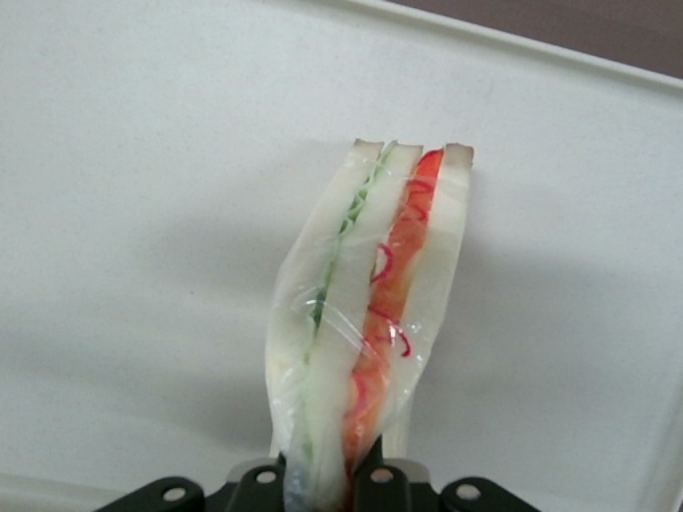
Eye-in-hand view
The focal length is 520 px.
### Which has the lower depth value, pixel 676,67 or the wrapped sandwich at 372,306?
The wrapped sandwich at 372,306.

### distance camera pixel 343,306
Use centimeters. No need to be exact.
Around 14 centimeters.

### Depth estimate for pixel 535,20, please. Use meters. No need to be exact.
Around 0.21 meters.

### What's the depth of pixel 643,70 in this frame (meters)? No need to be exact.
Around 0.21 meters.

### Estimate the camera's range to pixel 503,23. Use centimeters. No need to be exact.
Around 21 centimeters.

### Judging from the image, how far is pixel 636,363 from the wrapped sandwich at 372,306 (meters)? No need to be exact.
Around 0.17 meters.

